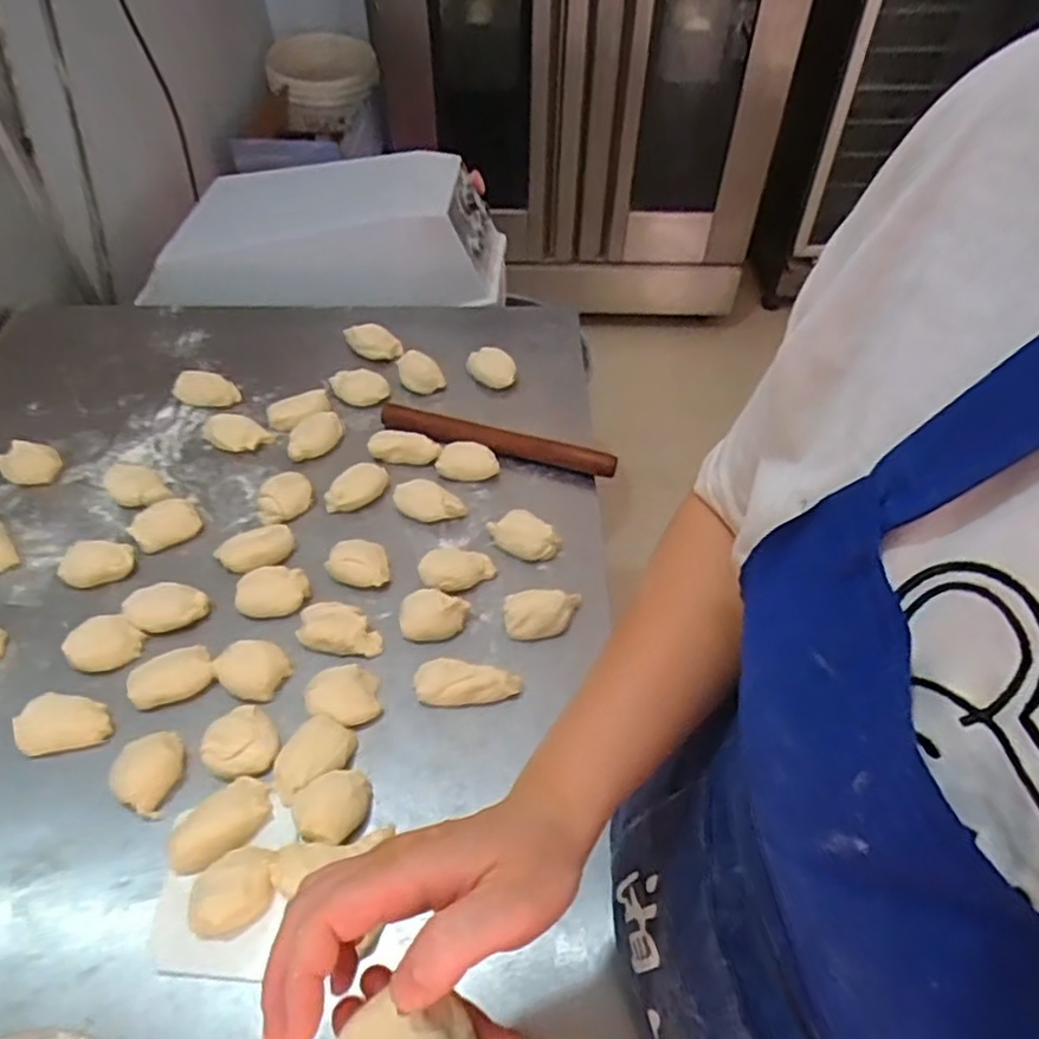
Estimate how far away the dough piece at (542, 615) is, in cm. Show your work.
Endpoints: (503, 607), (579, 607)
True size ~ 7.1 cm
Size in the image = 579 - 503 = 76 px
Focal length ~ 730 px
Depth = focal length * true size / size in the image = 730 * 7.1 / 76 = 68.2 cm
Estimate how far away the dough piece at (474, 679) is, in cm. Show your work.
Endpoints: (412, 682), (521, 682)
True size ~ 9.4 cm
Size in the image = 521 - 412 = 109 px
Depth = focal length * true size / size in the image = 730 * 9.4 / 109 = 63.0 cm
